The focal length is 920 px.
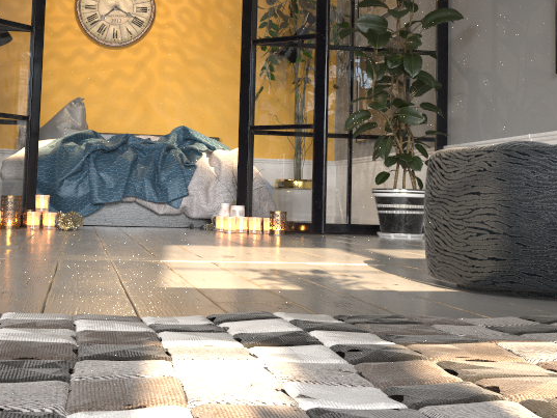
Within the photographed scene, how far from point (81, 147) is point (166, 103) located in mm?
2278

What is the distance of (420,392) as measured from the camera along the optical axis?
91cm

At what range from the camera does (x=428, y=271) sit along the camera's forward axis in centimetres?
234

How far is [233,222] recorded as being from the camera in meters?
5.53

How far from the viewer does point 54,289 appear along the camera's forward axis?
75.9 inches

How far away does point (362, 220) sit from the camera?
19.8 ft

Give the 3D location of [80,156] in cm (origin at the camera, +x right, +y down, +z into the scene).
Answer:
(-134, -36, 614)

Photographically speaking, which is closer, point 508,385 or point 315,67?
point 508,385

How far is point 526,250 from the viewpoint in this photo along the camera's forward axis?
203cm

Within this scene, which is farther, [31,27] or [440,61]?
[440,61]

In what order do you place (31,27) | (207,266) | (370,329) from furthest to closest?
1. (31,27)
2. (207,266)
3. (370,329)

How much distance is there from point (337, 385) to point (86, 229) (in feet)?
15.0

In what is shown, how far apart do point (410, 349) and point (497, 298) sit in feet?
3.14

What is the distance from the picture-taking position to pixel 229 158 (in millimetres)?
6352

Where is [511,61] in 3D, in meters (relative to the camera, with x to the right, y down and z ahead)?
(1.33, -0.84, 5.23)

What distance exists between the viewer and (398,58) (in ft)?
17.9

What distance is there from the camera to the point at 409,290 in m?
2.18

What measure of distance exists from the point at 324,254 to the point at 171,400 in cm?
278

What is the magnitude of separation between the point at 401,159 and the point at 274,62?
3.31 ft

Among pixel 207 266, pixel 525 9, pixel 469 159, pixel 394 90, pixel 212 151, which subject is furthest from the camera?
pixel 212 151

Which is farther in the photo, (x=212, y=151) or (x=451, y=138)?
(x=212, y=151)

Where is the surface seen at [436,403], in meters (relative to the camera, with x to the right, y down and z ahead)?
(0.14, 0.17, 0.86)

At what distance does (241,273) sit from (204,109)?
6070 mm
